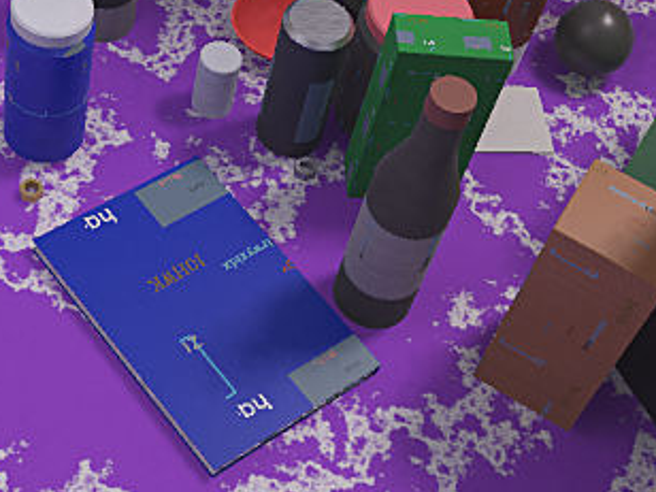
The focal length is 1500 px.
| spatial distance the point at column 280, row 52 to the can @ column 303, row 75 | 25 mm |
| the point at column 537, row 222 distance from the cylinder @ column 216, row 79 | 277 mm |
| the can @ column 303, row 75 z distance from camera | 1094 mm |
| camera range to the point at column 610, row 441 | 1086 mm |
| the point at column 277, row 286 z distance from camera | 1091 mm |
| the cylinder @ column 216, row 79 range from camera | 1145 mm |
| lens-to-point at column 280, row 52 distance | 1096 mm |
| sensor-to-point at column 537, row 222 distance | 1190 mm |
